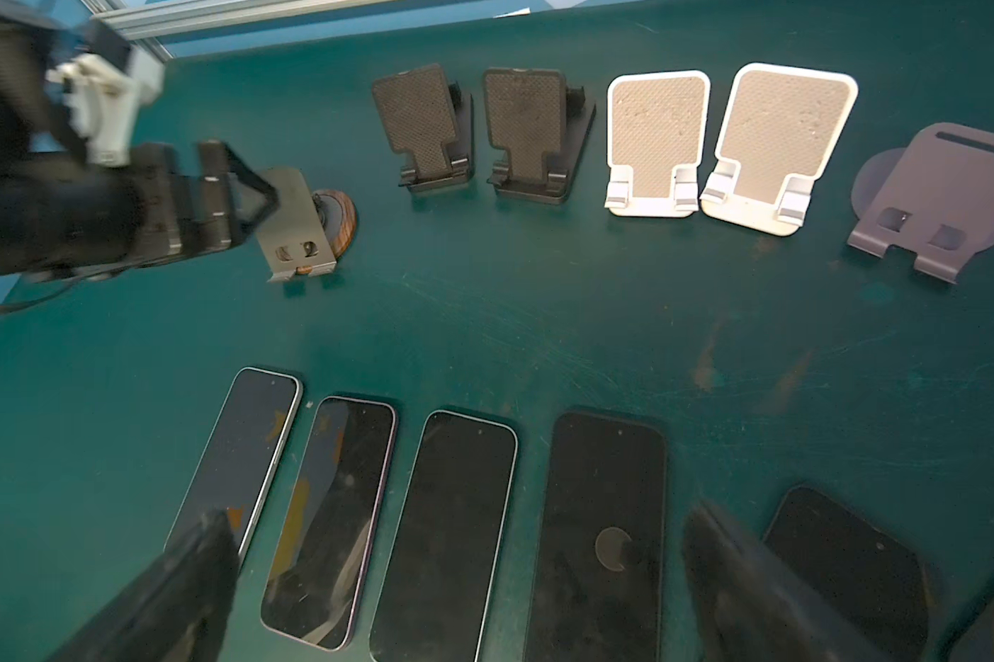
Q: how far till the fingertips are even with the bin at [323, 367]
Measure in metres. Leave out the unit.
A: not in the image
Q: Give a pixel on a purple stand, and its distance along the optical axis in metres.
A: [952, 200], 0.292 m
